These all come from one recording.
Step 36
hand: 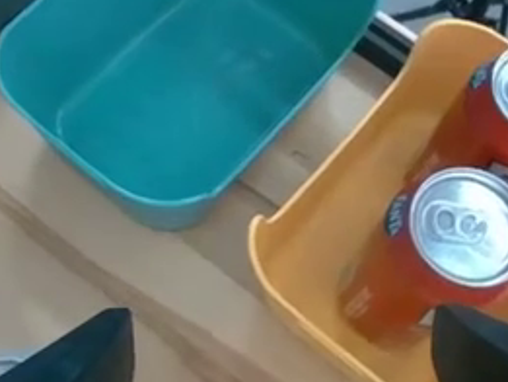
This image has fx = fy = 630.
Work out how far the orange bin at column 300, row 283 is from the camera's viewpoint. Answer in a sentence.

Along the camera's viewing axis, the orange bin at column 300, row 283 is 0.382 m out.

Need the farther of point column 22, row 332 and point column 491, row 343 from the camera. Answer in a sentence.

Given point column 22, row 332 and point column 491, row 343, the farther one from the lens is point column 22, row 332.

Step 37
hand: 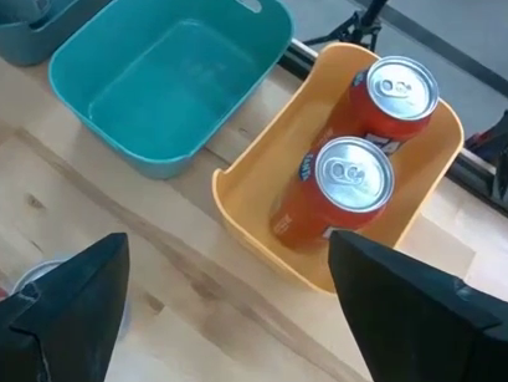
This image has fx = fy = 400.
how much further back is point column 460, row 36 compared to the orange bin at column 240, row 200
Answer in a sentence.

Depth-wise, point column 460, row 36 exceeds the orange bin at column 240, row 200 by 1.264 m.

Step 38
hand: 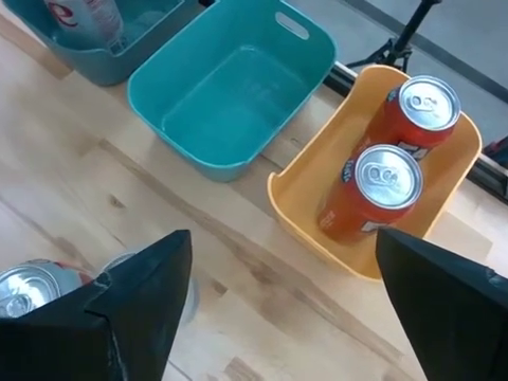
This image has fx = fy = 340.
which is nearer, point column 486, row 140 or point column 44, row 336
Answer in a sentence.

Between point column 44, row 336 and point column 486, row 140, the nearer to the camera turns out to be point column 44, row 336.

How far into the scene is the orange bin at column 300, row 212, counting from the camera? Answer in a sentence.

Measured from the camera, the orange bin at column 300, row 212 is 0.383 m away.

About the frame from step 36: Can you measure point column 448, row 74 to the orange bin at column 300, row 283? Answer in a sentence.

The distance separating point column 448, row 74 and the orange bin at column 300, row 283 is roughly 0.156 m.

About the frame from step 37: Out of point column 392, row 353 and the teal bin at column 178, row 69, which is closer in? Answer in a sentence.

Between point column 392, row 353 and the teal bin at column 178, row 69, the one that comes first in depth is point column 392, row 353.

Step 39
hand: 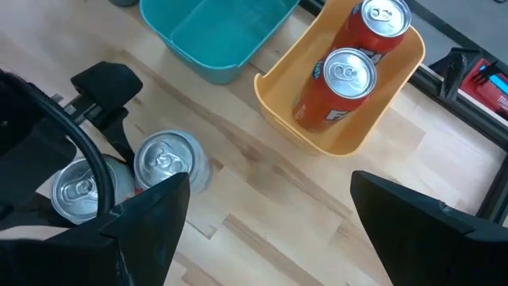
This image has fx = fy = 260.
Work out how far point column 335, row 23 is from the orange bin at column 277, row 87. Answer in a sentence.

The orange bin at column 277, row 87 lies at a distance from point column 335, row 23 of about 0.125 m.

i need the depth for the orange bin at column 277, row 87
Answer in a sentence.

The orange bin at column 277, row 87 has a depth from the camera of 0.375 m.

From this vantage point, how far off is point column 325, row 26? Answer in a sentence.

The distance between the lens and point column 325, row 26 is 0.374 m.

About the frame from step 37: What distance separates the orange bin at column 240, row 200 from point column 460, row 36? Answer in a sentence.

The estimated distance from point column 460, row 36 to the orange bin at column 240, row 200 is 1.613 m.

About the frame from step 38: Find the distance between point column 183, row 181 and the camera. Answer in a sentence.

The z-distance from the camera to point column 183, row 181 is 0.390 m.

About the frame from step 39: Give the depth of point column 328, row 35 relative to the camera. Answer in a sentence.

The distance between the camera and point column 328, row 35 comes out to 0.389 m.

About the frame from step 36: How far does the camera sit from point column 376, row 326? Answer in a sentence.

Point column 376, row 326 sits 0.341 m from the camera.

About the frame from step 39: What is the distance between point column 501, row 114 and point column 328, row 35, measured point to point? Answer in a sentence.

Taking depth into account, point column 501, row 114 and point column 328, row 35 are 0.914 m apart.

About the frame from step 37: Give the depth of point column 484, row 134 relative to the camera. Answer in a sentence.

From the look of it, point column 484, row 134 is 1.127 m from the camera.

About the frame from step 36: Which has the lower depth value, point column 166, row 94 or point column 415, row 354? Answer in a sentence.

Between point column 166, row 94 and point column 415, row 354, the one that comes first in depth is point column 415, row 354.

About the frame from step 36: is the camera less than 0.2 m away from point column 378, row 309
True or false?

false

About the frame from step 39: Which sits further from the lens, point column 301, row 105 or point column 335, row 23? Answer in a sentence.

Of point column 335, row 23 and point column 301, row 105, the one farther from the camera is point column 335, row 23.

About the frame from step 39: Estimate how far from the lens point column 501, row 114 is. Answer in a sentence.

Point column 501, row 114 has a depth from the camera of 0.896 m.

